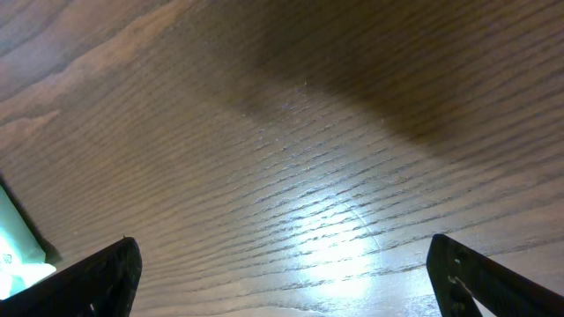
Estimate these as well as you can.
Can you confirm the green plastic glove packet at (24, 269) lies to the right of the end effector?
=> No.
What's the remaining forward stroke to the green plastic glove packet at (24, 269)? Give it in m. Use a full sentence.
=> For the fingertips to be even with the green plastic glove packet at (24, 269), the arm must advance 0.088 m.
